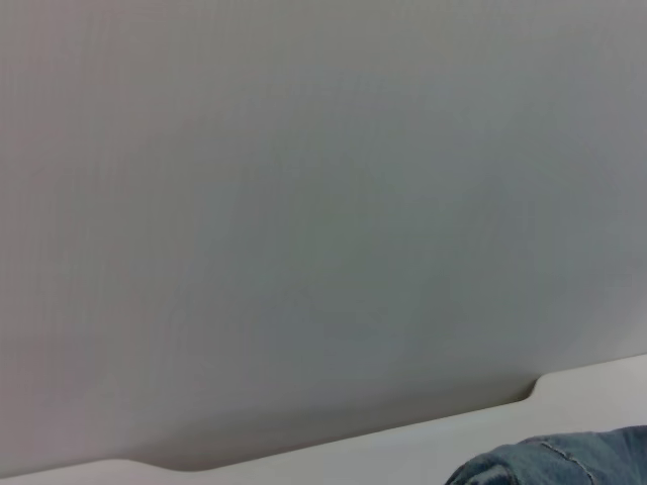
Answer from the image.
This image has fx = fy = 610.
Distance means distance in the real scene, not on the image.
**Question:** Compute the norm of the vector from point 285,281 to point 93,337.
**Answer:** 113 mm

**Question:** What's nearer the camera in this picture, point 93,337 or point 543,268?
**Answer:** point 93,337

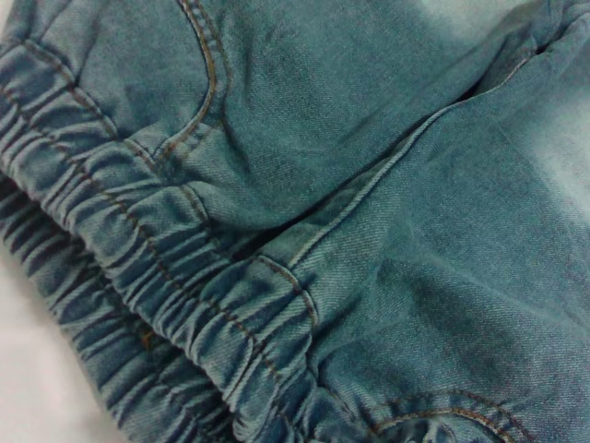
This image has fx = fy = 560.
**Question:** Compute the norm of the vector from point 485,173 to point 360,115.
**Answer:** 77 mm

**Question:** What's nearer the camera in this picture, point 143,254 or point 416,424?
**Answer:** point 143,254

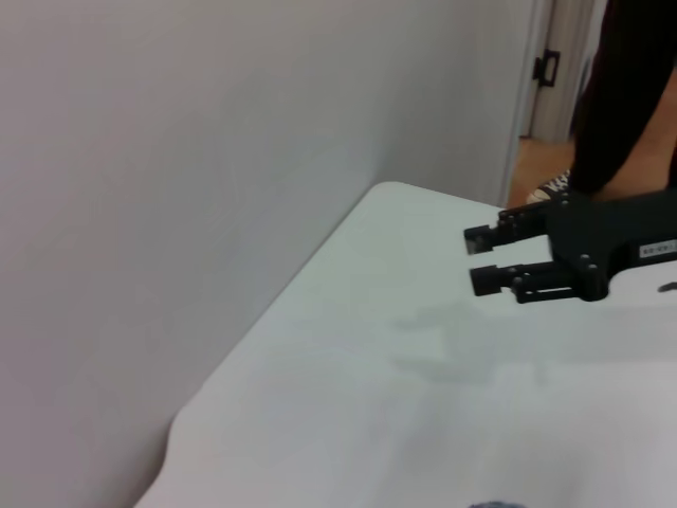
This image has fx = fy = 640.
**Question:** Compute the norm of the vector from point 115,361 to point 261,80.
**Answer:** 225 mm

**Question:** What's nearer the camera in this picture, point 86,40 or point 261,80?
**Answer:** point 86,40

